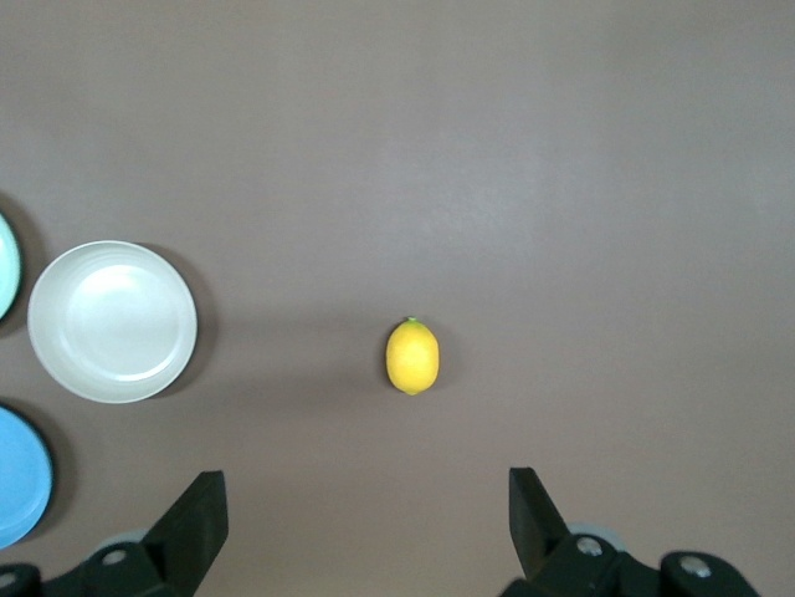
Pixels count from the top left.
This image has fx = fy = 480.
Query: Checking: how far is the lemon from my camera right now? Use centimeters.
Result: 55.4 cm
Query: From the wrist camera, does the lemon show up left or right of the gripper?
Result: right
